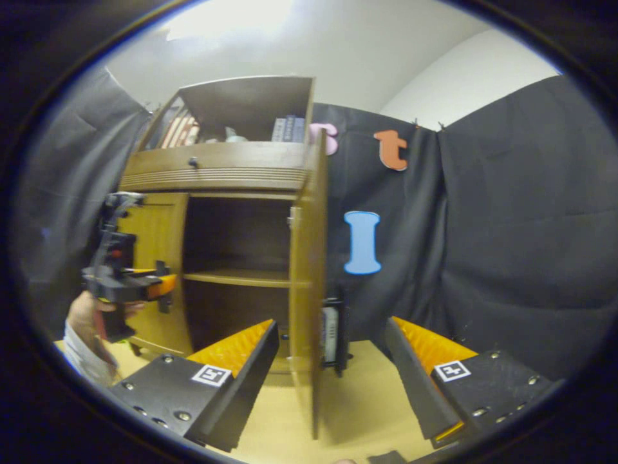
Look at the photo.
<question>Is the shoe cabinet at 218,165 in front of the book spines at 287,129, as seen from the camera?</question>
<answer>yes</answer>
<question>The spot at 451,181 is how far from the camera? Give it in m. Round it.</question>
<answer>0.95 meters</answer>
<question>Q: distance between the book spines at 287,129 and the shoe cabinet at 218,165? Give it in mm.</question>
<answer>399 millimeters</answer>
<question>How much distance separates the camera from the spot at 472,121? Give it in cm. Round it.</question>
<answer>80 centimeters</answer>
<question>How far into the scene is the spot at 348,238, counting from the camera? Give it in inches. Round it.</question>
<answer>35 inches</answer>
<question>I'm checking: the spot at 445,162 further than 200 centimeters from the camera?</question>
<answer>no</answer>
